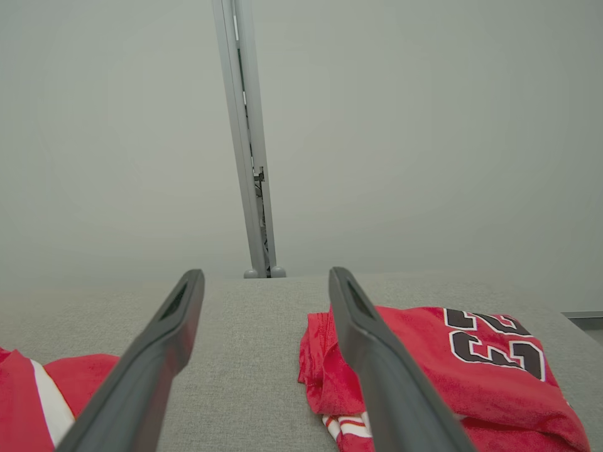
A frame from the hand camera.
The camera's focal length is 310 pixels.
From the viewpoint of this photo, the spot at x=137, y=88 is sixty-five centimetres away.
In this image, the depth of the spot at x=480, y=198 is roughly seventy-five centimetres.
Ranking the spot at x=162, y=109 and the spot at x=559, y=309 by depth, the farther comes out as the spot at x=559, y=309.
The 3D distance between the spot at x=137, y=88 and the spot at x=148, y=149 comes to thirteen centimetres.
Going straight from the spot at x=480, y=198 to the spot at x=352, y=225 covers twenty-nine centimetres.
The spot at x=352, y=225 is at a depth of seventy-seven centimetres.
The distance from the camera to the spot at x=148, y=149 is sixty-nine centimetres.
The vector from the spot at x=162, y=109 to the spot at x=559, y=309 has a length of one hundred ten centimetres.
